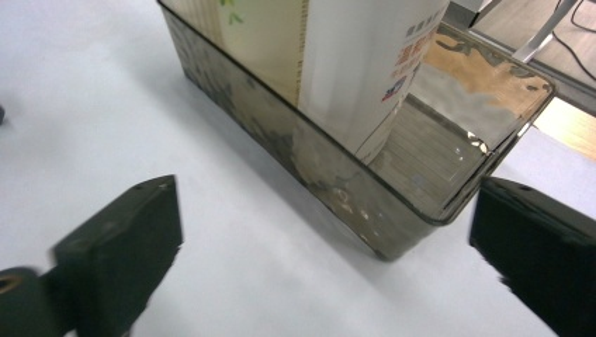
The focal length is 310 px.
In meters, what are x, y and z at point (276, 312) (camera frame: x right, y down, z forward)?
(-0.013, 0.091, 0.192)

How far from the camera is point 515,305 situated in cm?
20.0

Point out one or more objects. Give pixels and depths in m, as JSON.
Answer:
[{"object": "white bottle", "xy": [366, 63], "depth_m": 0.145}]

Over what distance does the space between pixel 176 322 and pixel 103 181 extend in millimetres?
123

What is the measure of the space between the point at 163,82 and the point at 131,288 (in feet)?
0.880

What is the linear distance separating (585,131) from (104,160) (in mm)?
453

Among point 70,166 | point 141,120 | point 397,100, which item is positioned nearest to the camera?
point 397,100

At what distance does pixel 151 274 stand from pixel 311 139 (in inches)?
5.02

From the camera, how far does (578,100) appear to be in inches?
49.01

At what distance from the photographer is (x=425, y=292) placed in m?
0.202

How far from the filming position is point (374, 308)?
0.196 metres

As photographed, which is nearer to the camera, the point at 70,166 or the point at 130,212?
the point at 130,212

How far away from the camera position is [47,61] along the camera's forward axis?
0.301 meters

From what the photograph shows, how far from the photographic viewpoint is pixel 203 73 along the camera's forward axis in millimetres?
256

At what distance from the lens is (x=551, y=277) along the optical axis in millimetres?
64

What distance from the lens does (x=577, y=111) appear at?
1.059ft

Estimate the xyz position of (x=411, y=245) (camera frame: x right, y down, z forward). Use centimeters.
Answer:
(6.6, 4.4, 17.6)

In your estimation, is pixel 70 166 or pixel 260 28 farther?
pixel 70 166
